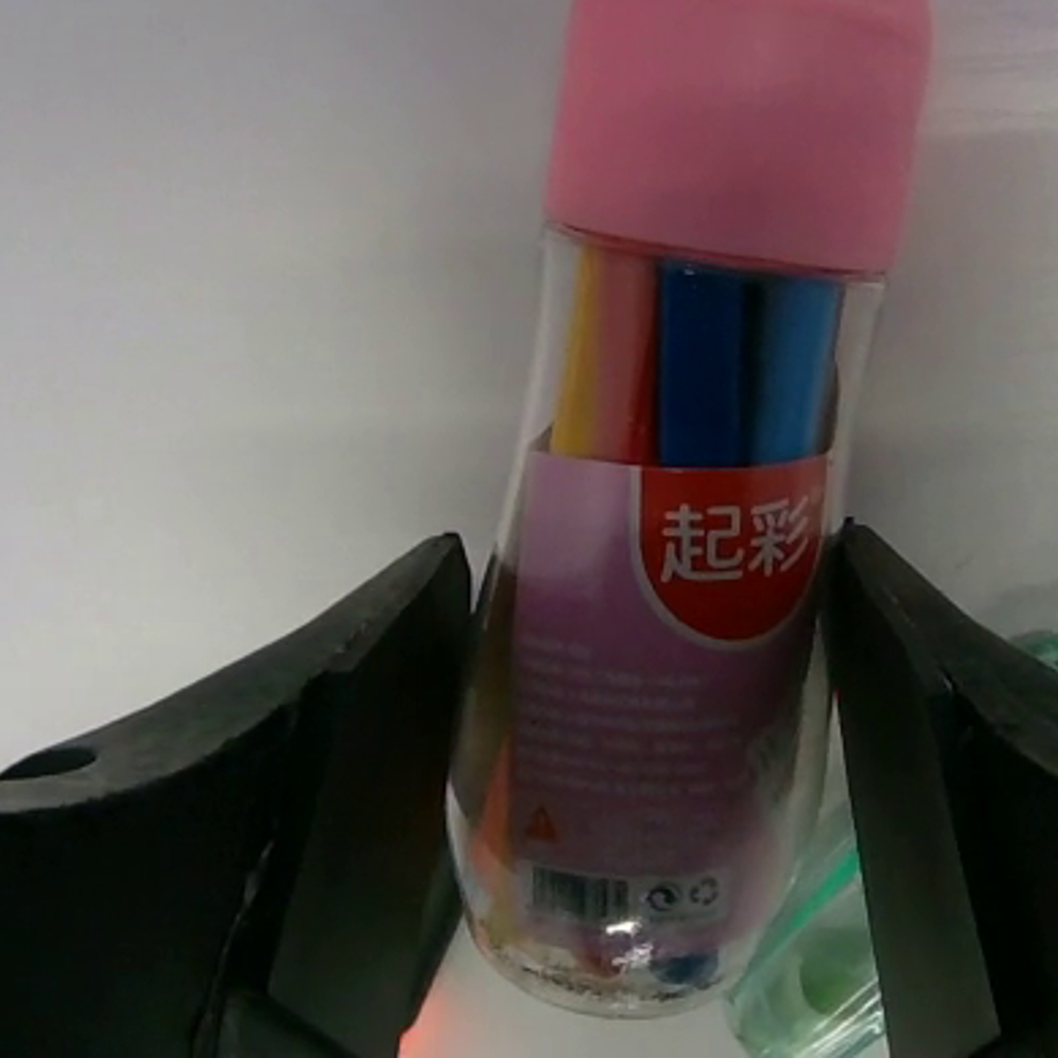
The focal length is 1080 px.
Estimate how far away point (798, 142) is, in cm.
11.3
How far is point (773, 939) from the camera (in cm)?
16.5
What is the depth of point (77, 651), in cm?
19.6
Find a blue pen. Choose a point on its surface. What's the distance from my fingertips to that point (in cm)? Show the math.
Where the fingertips would meet: pixel (649, 552), depth ≈ 14.9 cm
Blue pen: pixel (703, 303), depth ≈ 11.7 cm
Forward = object depth - fingertip depth = 11.7 - 14.9 = -3.2 cm
Right of the fingertips ≈ 0.7 cm
Down from the fingertips ≈ -3.1 cm
Distance = √(forward² + right² + down²) = √((-3.2)² + 0.7² + (-3.1)²) = 4.5 cm
